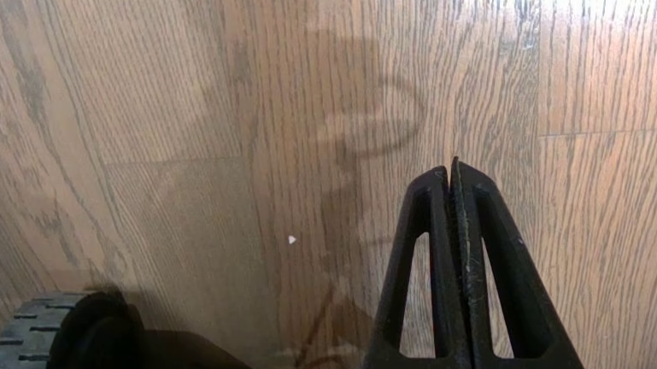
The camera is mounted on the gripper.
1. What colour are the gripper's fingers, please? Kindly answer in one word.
Black
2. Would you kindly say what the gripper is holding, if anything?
Nothing
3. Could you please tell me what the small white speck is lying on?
The wood-grain surface
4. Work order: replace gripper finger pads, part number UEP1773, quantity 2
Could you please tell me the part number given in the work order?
UEP1773
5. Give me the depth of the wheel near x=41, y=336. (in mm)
467 millimeters
